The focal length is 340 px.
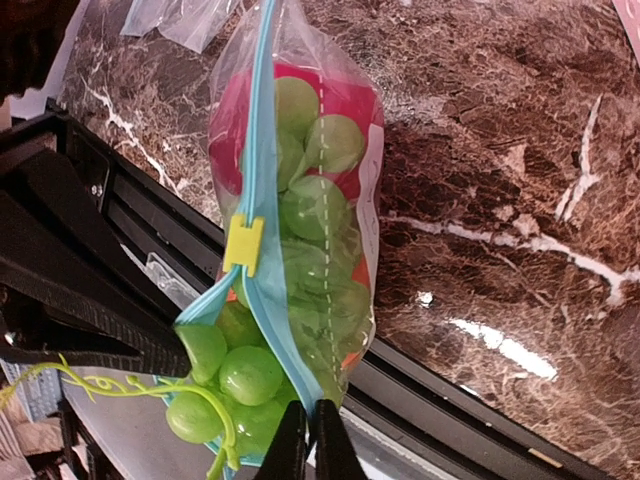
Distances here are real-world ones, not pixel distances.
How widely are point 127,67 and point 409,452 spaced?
430 mm

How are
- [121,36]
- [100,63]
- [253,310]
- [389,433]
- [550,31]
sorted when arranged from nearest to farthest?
[253,310]
[550,31]
[389,433]
[121,36]
[100,63]

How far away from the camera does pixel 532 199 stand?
148 millimetres

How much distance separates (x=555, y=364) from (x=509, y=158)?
11.5 centimetres

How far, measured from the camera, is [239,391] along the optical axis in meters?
0.09

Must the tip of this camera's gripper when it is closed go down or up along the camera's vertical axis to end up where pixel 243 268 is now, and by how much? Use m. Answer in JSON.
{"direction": "up", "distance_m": 0.045}

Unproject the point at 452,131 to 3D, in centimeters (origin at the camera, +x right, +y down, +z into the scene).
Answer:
(7.5, -5.8, 16.5)

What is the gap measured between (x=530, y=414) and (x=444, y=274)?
0.10 m

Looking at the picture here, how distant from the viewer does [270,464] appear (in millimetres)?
61

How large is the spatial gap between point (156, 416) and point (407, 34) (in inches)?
16.50

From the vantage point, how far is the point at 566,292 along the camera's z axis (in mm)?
142

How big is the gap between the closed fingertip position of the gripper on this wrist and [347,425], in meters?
0.14

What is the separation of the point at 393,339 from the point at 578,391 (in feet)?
0.39

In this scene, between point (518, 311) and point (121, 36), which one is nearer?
point (518, 311)

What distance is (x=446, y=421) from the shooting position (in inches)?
6.99

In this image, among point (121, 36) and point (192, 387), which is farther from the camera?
point (121, 36)

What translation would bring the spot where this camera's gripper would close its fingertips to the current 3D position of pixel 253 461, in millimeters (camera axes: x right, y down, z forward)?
(-19, 20, 2)

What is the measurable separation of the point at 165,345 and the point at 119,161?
295mm

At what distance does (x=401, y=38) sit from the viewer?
170mm

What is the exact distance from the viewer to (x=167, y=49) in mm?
264

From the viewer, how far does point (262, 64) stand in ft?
0.26

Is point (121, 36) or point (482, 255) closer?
point (482, 255)

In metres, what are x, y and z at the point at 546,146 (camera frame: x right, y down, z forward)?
(0.120, -0.048, 0.141)

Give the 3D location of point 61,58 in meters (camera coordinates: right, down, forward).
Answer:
(-0.386, -0.282, 0.381)

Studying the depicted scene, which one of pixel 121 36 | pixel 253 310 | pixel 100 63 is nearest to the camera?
pixel 253 310

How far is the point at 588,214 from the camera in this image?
0.439ft

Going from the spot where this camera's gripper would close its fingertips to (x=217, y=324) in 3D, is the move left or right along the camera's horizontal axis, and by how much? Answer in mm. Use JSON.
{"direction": "left", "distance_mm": 29}
